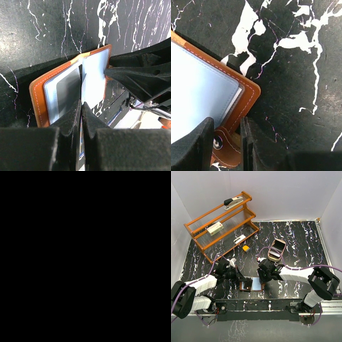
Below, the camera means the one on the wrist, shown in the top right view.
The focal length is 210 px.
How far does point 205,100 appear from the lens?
5.66 inches

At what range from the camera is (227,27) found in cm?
13.1

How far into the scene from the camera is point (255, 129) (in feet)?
0.372

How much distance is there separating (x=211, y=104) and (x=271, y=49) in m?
0.055

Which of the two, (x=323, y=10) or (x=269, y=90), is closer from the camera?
(x=323, y=10)

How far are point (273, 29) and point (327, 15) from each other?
0.030 metres

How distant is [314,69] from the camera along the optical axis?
0.430 ft

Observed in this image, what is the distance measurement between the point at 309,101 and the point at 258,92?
0.106 feet

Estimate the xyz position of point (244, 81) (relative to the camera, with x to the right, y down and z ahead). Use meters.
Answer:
(-0.008, -0.003, 0.137)

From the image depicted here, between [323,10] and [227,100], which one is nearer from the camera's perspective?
[323,10]

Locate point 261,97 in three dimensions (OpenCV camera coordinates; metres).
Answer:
(0.003, 0.008, 0.143)

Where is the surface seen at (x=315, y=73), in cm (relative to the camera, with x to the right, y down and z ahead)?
(3.5, -0.7, 13.2)

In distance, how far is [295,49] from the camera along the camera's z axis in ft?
0.424

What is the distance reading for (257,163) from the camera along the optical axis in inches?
2.68

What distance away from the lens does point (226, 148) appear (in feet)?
0.494

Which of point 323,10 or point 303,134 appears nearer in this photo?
point 323,10

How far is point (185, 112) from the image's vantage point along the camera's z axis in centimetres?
14.9

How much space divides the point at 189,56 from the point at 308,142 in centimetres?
9.9

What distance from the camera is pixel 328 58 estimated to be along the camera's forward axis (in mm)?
128
